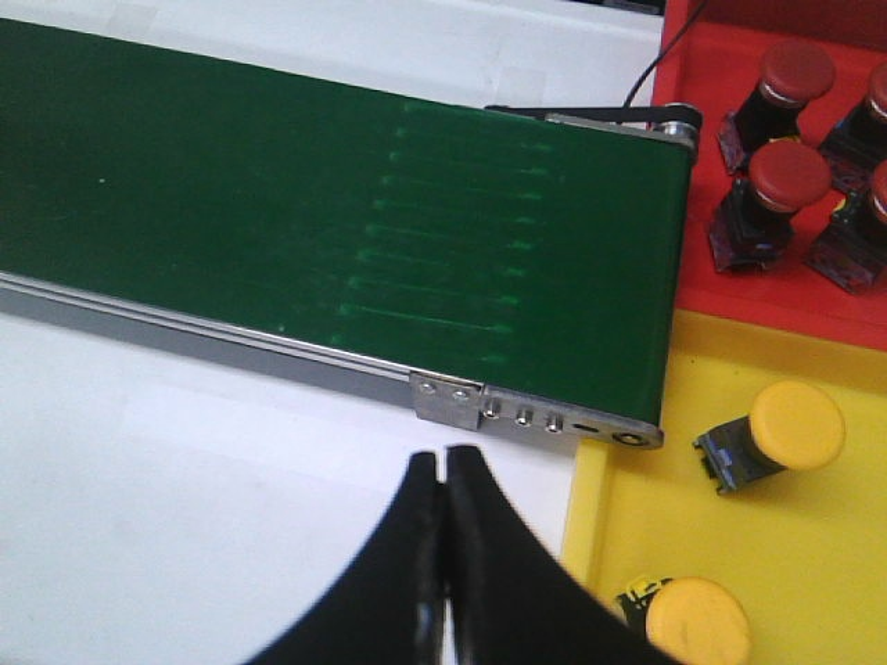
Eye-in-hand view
- If we want the gripper closer to the red button located at x=790, y=173, do we nudge it right or left?
= right
- To be placed on the red button located at x=790, y=173, does the yellow button located at x=796, y=421 have to go down or up in the frame?
= up
- Considering only the image's vertical axis, to reach the yellow tray located at x=796, y=543, which way does the yellow button located at x=796, y=421 need to move?
= down
